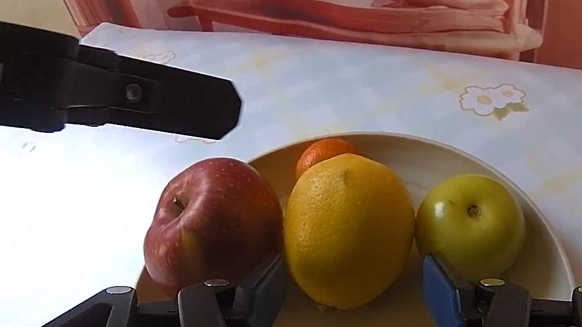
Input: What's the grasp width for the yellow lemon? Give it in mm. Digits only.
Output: 51
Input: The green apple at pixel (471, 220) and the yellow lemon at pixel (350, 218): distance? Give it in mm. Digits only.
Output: 48
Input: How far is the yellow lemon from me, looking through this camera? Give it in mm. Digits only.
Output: 168
